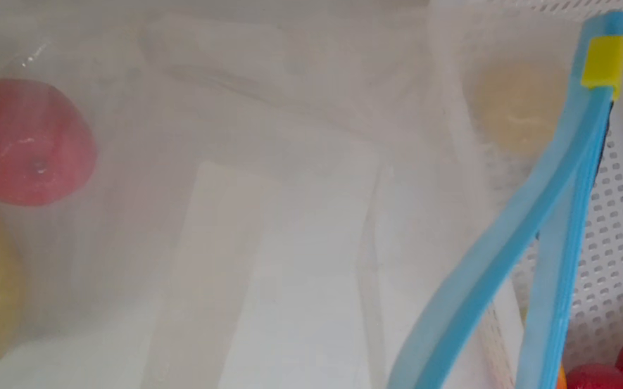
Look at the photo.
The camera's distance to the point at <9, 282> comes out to 10.5 inches.
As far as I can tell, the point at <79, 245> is 12.1 inches from the camera.
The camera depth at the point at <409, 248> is 13.6 inches.
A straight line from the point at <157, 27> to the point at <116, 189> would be 4.0 inches long.
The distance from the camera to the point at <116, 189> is 12.5 inches.
